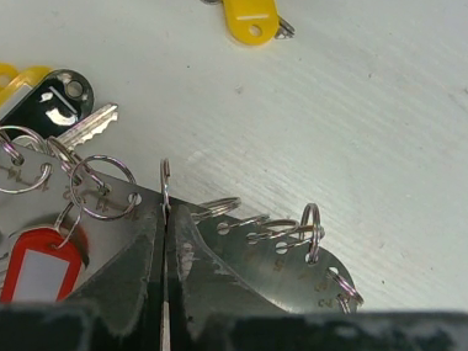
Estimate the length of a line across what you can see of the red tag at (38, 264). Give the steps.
Physical size ≈ 2.4 cm
Endpoints: (9, 264), (81, 264)
Apparent size = 81 - 9 = 72 px
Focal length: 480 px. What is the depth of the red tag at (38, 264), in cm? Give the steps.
Distance from the camera = focal length * physical size / apparent size = 480 * 2.4 / 72 = 16.0 cm
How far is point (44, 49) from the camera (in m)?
0.192
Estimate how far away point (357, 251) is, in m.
0.191
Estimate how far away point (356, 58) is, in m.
0.208
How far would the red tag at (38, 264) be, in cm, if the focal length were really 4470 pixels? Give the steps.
Distance from the camera = focal length * physical size / apparent size = 4470 * 2.4 / 72 = 149.0 cm
